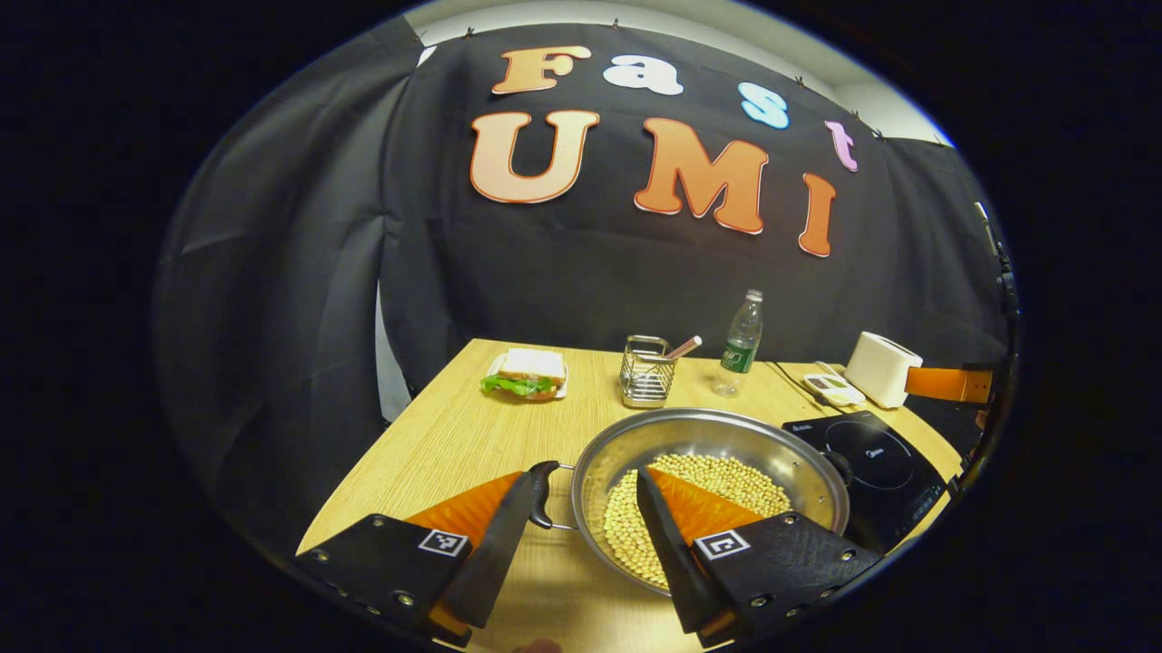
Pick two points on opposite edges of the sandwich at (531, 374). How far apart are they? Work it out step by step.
Physical size ≈ 10.7 cm
Edges: (496, 371), (565, 377)
Size in the image = √((565 - 496)² + (377 - 371)²) = 69 px
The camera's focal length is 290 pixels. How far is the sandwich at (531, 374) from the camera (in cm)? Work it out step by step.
Distance = focal length · physical size / size in the image = 290 · 10.7 / 69 = 45.0 cm
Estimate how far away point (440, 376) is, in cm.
47.0
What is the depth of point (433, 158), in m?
0.551
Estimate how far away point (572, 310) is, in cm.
73.4
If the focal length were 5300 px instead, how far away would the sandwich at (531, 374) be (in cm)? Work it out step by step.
Distance = focal length · physical size / size in the image = 5300 · 10.7 / 69 = 821.9 cm
